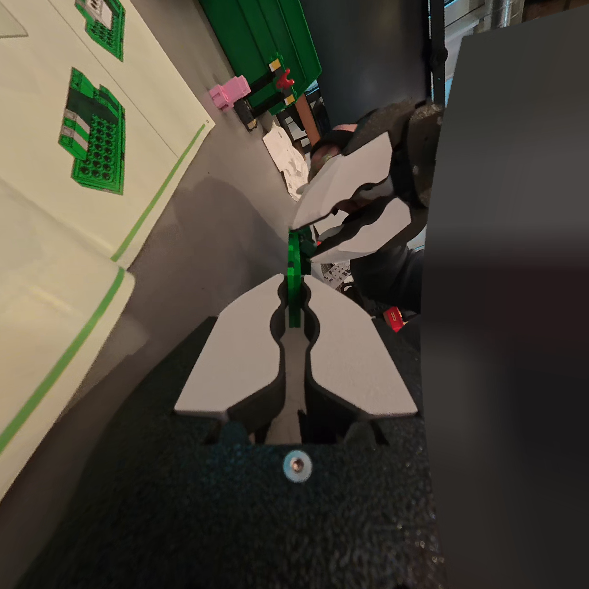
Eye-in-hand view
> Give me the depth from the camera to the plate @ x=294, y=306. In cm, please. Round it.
approximately 13 centimetres
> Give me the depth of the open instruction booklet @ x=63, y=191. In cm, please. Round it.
approximately 9 centimetres
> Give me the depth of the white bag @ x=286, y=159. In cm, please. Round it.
approximately 48 centimetres
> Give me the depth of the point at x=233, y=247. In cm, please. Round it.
approximately 20 centimetres
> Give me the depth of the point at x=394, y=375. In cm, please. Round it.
approximately 7 centimetres
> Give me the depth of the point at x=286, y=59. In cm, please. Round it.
approximately 39 centimetres
